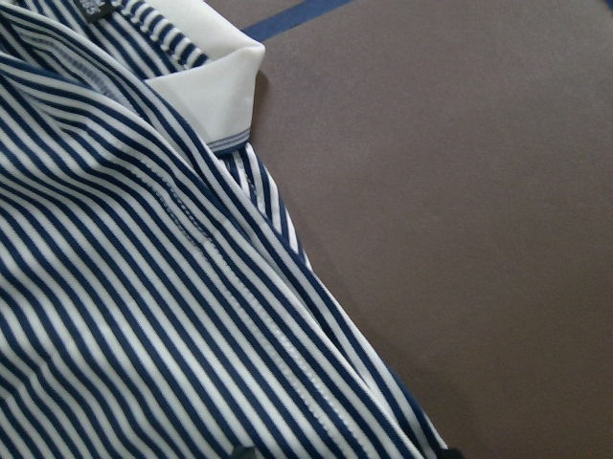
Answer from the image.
[request] How far does the spot at (410, 308) lie from the point of view of this shot?
[reply] Looking through the camera, the spot at (410, 308) is about 176 mm away.
[request] Based on this photo, what's the distance between the spot at (344, 216) and the spot at (225, 276)?
[reply] The vector from the spot at (344, 216) to the spot at (225, 276) has a length of 55 mm.
[request] I'm checking: the spot at (300, 199) further than 300 mm from the camera? Yes or no?
[reply] no
[request] Estimate the distance between the camera and the spot at (587, 318).
[reply] In camera coordinates, the spot at (587, 318) has a depth of 174 mm.
